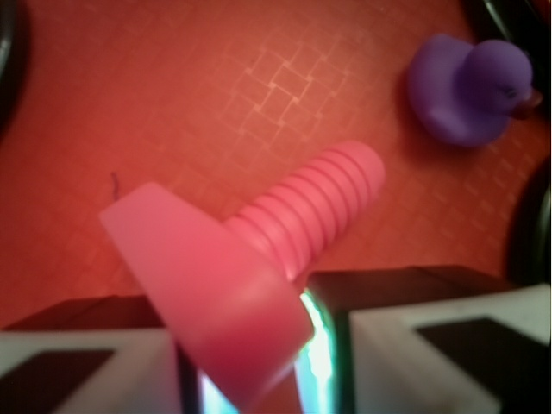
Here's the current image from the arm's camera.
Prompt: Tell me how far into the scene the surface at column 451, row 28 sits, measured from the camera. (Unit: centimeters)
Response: 10.1 centimeters

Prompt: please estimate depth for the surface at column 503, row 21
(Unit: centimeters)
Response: 9.0 centimeters

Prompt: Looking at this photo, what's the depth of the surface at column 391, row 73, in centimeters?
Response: 10.1 centimeters

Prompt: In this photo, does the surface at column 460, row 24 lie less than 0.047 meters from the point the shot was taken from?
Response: no

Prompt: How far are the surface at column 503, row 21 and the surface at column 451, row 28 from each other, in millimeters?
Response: 19 millimeters

